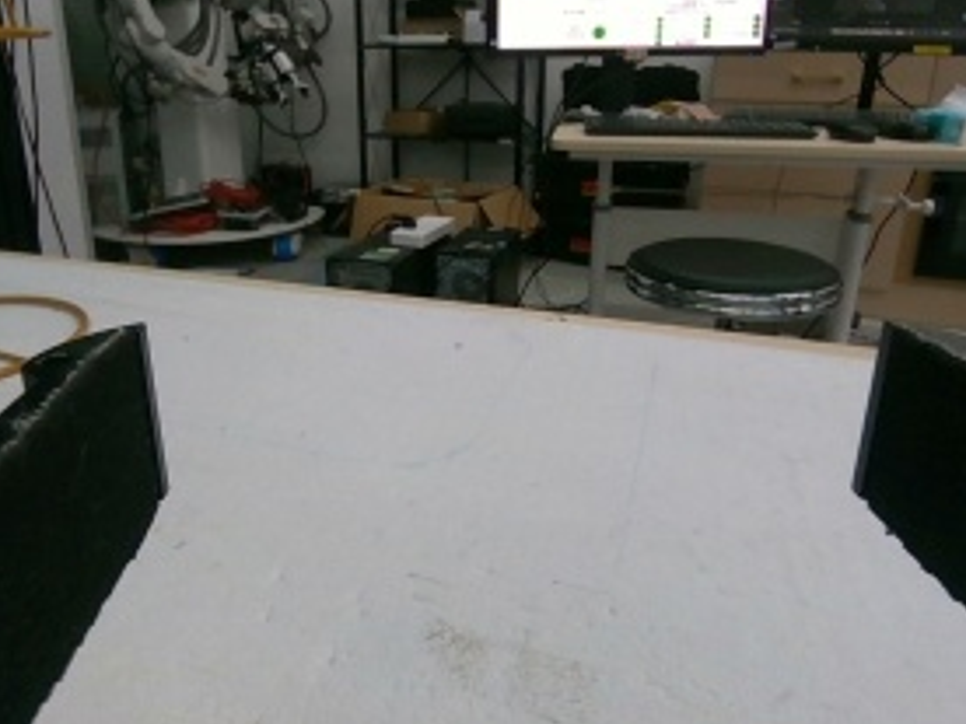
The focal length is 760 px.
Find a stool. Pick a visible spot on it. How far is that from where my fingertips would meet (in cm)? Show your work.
Where the fingertips would meet: at (486, 372), depth ~ 11.2 cm
Stool: at (750, 281), depth ~ 109.4 cm
Forward = object depth - fingertip depth = 109.4 - 11.2 = 98.2 cm
Right of the fingertips ~ 46.2 cm
Down from the fingertips ~ -5.9 cm
Straight-line distance = sqrt(forward**2 + right**2 + down**2) = sqrt(98.2**2 + 46.2**2 + (-5.9)**2) = 108.7 cm
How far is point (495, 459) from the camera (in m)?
0.329
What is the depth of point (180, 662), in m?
0.220
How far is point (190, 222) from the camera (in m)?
2.733
